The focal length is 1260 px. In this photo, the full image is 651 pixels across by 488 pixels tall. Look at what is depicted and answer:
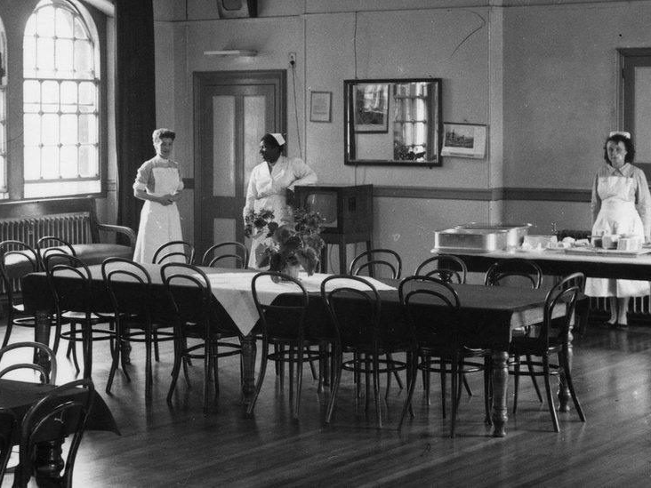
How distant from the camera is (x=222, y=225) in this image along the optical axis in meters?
12.9

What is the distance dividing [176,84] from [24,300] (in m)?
5.42

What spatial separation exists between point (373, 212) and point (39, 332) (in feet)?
15.2

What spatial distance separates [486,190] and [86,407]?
709cm

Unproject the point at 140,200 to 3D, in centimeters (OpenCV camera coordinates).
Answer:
(-187, -44, 1276)

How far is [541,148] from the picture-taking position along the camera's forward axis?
1102 cm

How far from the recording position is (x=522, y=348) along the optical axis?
6.68m

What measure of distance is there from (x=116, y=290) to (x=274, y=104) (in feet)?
16.9

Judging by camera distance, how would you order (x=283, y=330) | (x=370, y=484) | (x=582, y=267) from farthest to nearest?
(x=582, y=267) > (x=283, y=330) > (x=370, y=484)

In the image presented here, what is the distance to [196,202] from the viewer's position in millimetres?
13029

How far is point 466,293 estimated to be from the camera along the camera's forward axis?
22.9 ft

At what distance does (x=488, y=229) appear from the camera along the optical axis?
9.44 metres

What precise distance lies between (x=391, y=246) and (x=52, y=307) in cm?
455

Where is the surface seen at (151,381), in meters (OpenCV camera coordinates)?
(-1.05, 0.83, 7.61)

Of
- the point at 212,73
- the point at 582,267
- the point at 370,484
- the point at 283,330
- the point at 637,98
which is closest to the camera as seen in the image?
the point at 370,484

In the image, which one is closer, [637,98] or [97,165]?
[637,98]

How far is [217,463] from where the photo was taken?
599 centimetres

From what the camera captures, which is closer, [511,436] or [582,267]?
[511,436]

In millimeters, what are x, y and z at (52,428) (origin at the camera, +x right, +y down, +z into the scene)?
(-958, 650, 4426)

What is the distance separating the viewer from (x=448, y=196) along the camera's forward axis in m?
11.3

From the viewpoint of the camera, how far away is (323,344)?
7305 mm

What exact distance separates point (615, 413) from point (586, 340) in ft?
8.49

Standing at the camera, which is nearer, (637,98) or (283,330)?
(283,330)
